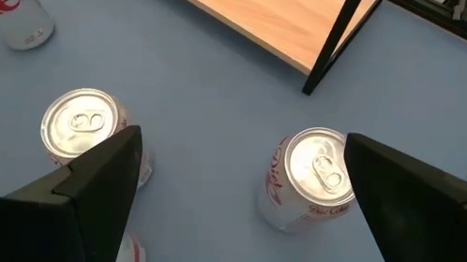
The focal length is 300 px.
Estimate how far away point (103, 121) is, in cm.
21.4
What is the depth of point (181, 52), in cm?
40.1
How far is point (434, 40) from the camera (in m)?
0.422
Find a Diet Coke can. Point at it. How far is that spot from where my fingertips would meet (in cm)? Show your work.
Where the fingertips would meet: pixel (250, 146), depth ≈ 10.9 cm
Diet Coke can: pixel (310, 178), depth ≈ 20.3 cm
Ahead = object depth − fingertip depth = 20.3 − 10.9 = 9.4 cm
Right of the fingertips ≈ 5.0 cm
Down from the fingertips ≈ 3.7 cm
Distance = √(ahead² + right² + down²) = √(9.4² + 5.0² + 3.7²) = 11.3 cm
